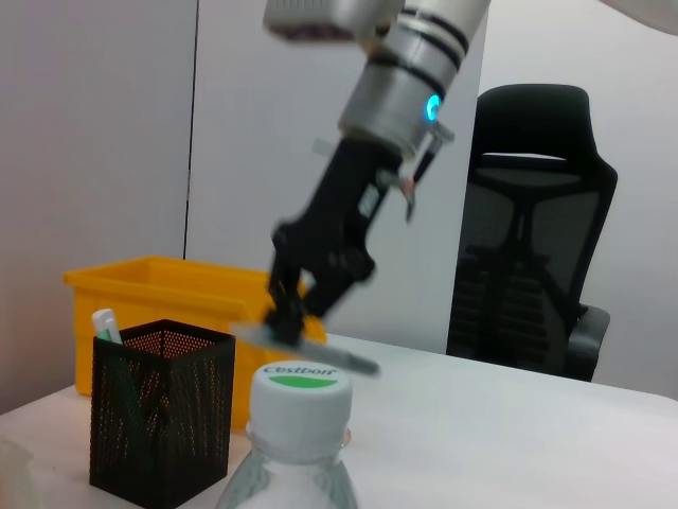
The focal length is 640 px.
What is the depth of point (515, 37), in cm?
208.7
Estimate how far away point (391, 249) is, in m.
0.911
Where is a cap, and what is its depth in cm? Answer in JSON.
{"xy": [300, 400], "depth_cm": 18.6}
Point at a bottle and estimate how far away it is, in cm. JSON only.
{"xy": [292, 469], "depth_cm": 18.9}
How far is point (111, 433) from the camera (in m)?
0.449
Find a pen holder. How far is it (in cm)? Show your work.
Pixel: (163, 384)
Opposite edges: (92, 411), (230, 418)
Span in pixels = sqrt((230 - 92)^2 + (418 - 411)^2) = 138 px
Physical span ≈ 9.6 cm
Distance from the camera = focal length * physical span / span in pixels = 640 * 9.6 / 138 = 44.5 cm
